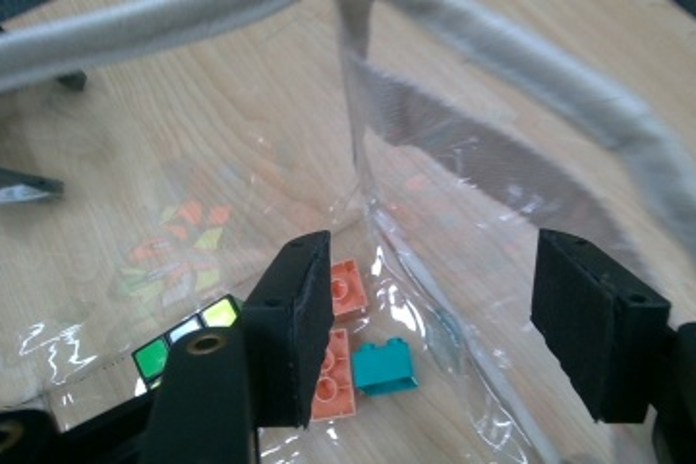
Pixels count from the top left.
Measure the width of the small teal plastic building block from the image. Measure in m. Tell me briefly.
Probably around 0.031 meters.
